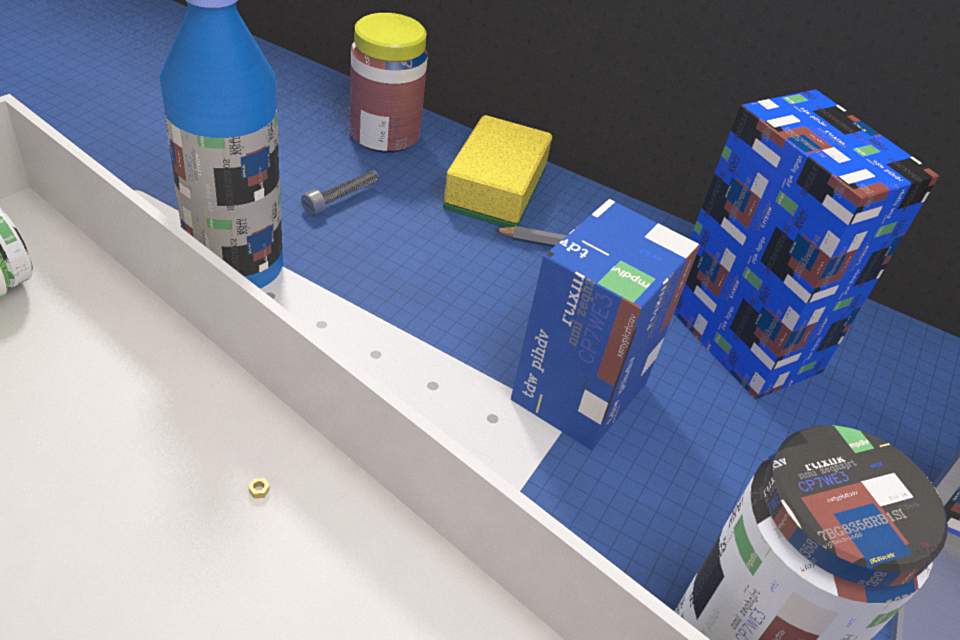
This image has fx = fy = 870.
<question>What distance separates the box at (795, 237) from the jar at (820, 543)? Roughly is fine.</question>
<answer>24 centimeters.</answer>
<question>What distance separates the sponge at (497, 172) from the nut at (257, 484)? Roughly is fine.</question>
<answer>31 centimeters.</answer>
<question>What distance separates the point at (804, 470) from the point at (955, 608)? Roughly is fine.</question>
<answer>20 centimeters.</answer>
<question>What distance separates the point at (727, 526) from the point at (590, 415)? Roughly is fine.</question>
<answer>14 centimeters.</answer>
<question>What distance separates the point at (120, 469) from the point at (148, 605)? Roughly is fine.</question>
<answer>9 centimeters.</answer>
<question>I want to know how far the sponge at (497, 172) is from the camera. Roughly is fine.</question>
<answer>67 centimeters.</answer>
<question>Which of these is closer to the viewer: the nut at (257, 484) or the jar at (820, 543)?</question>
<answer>The jar.</answer>
